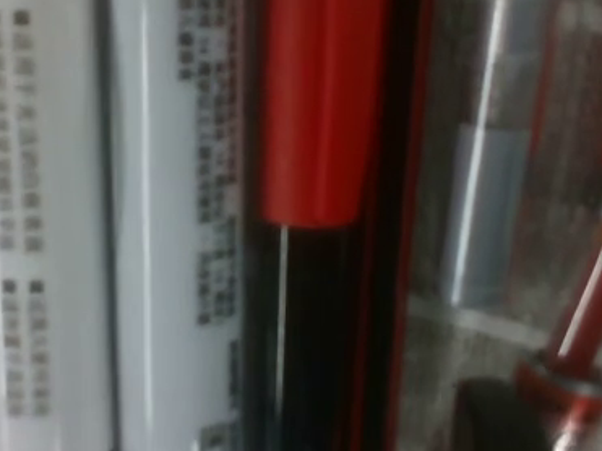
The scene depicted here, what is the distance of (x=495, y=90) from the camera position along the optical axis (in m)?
0.103

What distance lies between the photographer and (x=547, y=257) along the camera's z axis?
117 mm

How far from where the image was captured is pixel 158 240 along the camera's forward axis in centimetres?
9.8

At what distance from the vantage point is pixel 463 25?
0.108 m

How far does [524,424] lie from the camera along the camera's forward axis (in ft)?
0.289

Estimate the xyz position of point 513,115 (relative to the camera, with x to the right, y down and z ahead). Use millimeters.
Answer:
(22, -11, 104)

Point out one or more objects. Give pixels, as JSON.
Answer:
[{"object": "markers", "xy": [33, 180]}]

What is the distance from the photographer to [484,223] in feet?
0.351

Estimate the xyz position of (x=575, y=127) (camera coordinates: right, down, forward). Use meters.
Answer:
(0.030, -0.011, 0.112)

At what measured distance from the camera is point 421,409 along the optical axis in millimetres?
122

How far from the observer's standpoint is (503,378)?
10.1 cm
